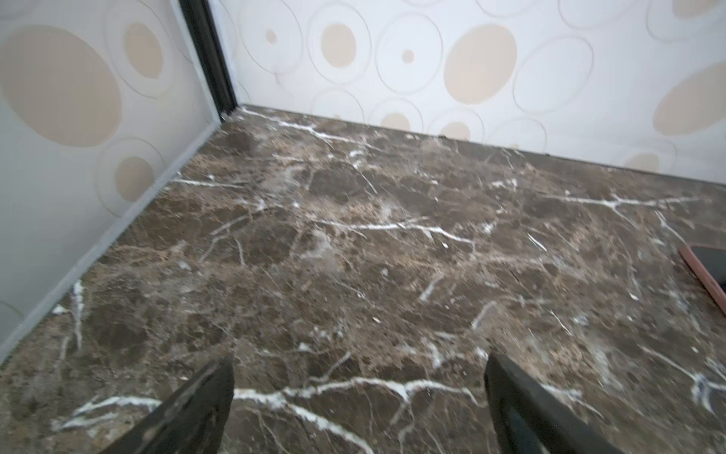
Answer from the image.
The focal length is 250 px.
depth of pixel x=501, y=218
around 0.33 metres
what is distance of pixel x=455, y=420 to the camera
around 0.20 metres
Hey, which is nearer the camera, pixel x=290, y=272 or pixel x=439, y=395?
pixel x=439, y=395
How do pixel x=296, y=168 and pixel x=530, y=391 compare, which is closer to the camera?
pixel x=530, y=391
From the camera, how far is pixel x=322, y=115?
around 0.49 metres
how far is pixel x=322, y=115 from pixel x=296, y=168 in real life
around 0.17 metres
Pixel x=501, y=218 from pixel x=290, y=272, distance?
around 0.27 metres
